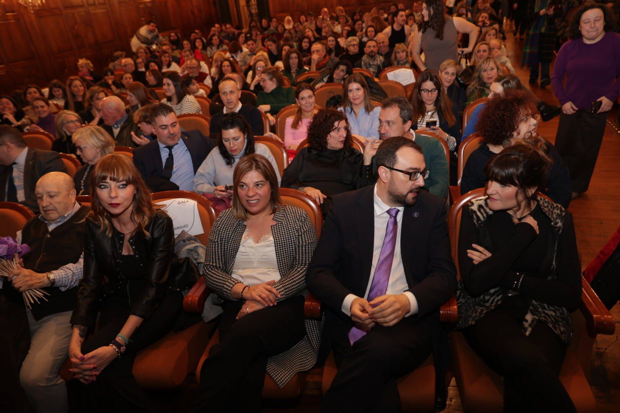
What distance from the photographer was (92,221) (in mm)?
2121

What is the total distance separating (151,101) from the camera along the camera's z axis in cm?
479

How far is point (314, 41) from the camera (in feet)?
27.0

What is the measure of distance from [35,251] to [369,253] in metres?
1.81

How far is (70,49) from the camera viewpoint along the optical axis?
10.3 metres

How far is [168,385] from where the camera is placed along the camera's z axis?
1.87m

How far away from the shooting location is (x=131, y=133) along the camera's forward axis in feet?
13.4

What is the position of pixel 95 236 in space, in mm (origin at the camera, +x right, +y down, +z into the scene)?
(-1104, 154, 2109)

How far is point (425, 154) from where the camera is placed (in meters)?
2.79

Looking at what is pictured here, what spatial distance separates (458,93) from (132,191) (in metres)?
3.70

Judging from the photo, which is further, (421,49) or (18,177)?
(421,49)

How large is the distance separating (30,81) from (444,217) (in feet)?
33.7

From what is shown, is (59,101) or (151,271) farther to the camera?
(59,101)

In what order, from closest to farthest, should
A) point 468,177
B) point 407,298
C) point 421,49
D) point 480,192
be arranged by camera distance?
point 407,298, point 480,192, point 468,177, point 421,49

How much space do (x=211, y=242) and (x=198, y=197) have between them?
1.23 feet

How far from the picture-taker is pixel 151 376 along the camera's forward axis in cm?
188

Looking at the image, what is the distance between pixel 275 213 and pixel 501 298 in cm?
117

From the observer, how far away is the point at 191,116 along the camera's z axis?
4094 mm

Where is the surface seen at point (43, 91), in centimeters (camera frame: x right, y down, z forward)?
(-473, -203, 727)

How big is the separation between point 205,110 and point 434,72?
2.83 meters

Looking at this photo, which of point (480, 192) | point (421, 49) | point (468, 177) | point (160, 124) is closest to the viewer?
point (480, 192)

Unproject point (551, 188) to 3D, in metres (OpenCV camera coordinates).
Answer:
(1.43, -0.11, 2.43)

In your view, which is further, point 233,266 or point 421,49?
point 421,49
